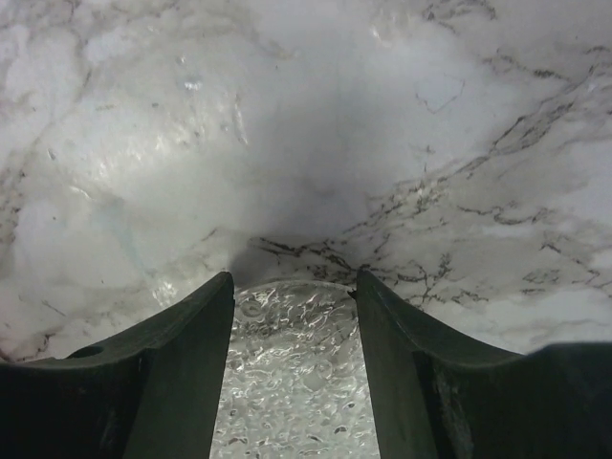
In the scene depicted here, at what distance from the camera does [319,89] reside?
125 mm

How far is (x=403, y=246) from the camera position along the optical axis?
146 millimetres

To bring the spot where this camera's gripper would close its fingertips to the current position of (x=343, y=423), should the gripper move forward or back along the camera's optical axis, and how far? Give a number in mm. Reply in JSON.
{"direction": "forward", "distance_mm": 35}

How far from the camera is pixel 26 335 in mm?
171

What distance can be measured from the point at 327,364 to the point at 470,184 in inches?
3.89

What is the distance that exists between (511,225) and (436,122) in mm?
49

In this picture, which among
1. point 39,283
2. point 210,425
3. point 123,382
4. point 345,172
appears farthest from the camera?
point 39,283

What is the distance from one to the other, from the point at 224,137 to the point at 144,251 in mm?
58

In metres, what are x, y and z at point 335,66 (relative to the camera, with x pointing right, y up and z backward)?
(0.009, 0.054, -0.122)

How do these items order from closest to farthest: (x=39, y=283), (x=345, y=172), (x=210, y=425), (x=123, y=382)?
(x=123, y=382) < (x=210, y=425) < (x=345, y=172) < (x=39, y=283)

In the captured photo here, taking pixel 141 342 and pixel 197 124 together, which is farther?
pixel 197 124

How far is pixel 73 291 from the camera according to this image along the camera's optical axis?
0.160m

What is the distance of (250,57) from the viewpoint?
4.80 inches

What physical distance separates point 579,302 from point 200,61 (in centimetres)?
17.2

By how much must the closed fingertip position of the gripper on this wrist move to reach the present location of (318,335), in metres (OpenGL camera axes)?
(0.010, -0.025, -0.015)

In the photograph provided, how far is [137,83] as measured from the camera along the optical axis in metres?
0.126

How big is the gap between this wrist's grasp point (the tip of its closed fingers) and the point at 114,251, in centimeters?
7.4

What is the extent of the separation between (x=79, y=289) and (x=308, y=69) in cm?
13.1

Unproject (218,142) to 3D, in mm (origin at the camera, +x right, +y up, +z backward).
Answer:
(-32, 32, -133)

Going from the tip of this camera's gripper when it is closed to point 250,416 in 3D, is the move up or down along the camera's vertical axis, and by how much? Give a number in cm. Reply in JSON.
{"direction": "down", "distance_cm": 7.2}

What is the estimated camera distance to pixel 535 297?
15.2 centimetres

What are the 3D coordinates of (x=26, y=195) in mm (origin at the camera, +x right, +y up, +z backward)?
(-110, 14, -144)

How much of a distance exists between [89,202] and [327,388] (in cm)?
13.0

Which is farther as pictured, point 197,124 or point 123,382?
point 197,124

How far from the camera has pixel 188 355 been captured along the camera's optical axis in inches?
3.65

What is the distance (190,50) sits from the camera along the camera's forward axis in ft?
0.399

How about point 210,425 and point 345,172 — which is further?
point 345,172
